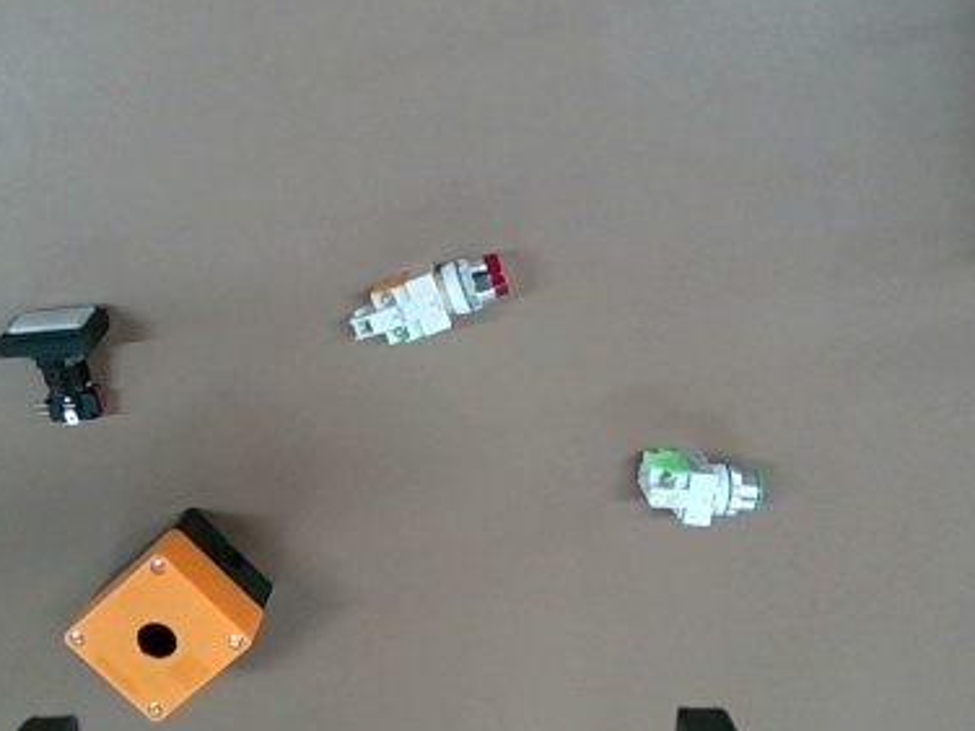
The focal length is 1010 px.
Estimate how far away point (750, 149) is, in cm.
52.3
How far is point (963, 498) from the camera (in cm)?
57.4
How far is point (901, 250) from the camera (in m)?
0.535
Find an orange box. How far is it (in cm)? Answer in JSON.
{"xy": [177, 615], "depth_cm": 53.4}
